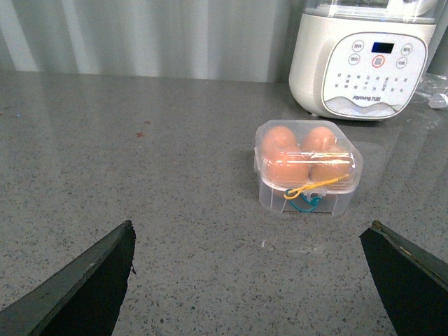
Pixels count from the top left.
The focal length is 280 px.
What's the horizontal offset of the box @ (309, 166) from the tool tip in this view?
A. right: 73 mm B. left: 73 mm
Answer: A. right: 73 mm
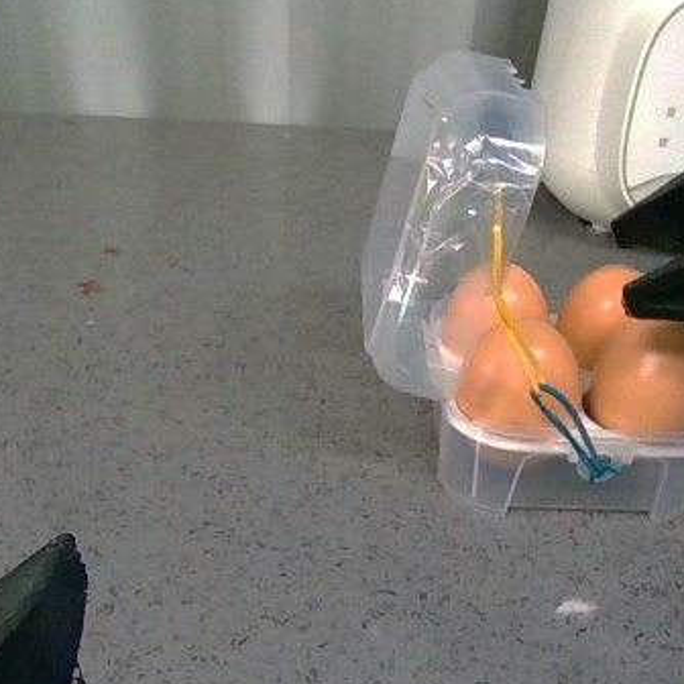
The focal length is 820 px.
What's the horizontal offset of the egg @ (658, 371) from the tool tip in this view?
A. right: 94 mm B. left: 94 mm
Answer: A. right: 94 mm
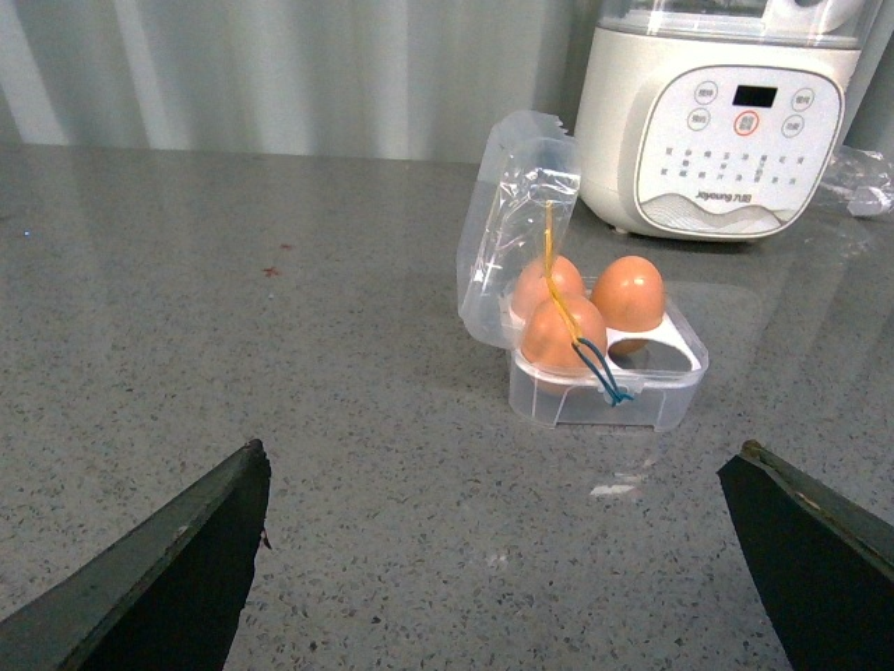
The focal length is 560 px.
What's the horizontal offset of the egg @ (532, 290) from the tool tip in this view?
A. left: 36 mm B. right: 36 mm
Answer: B. right: 36 mm
